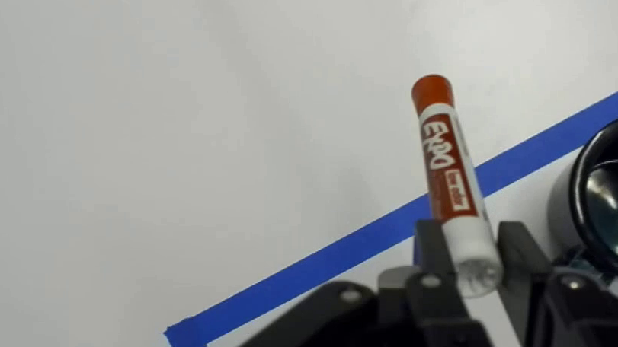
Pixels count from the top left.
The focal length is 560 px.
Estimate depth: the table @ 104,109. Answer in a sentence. It's 50.1 cm away.
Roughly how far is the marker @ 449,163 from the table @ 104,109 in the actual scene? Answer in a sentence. It's about 38.0 cm.
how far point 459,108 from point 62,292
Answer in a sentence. It comes to 35.7 cm.
